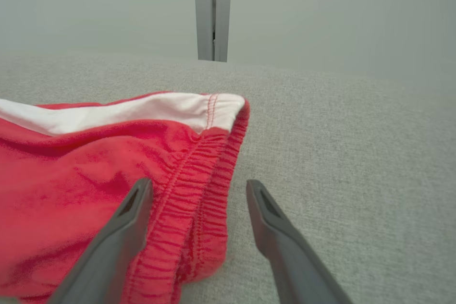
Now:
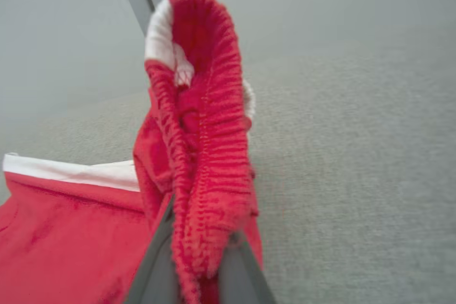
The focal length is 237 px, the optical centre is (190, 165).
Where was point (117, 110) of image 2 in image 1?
[154, 69]
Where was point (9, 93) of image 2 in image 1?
[30, 13]
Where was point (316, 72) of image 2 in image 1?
[382, 102]
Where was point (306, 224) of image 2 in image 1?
[359, 262]
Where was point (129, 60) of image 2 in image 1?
[169, 21]
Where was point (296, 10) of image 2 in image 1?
[356, 32]
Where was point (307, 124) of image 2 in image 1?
[369, 154]
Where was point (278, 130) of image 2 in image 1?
[337, 150]
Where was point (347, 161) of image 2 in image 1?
[409, 208]
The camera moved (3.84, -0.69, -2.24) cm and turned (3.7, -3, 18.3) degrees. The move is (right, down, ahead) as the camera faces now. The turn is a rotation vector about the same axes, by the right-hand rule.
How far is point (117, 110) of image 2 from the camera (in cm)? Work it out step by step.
Match in image 1: (154, 69)
Lens distortion: small
With the camera's turn undone = (154, 69) rotated by (-3.7, 3, -18.3) degrees = (142, 101)
Disparity in x = 142 - 117 = 25 px
Pixels from centre = 142 - 190 = -48 px
Depth = (focal length × move right - pixels from centre × move ahead) / disparity = (237 × 3.84 - (-48) × (-2.24)) / 25 = (910.08 - 107.52) / 25 = 802.56 / 25 = 32.1 cm
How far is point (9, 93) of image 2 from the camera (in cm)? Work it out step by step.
Match in image 1: (30, 13)
Lens distortion: too large to triangulate
Depth ≈ 70.9 cm
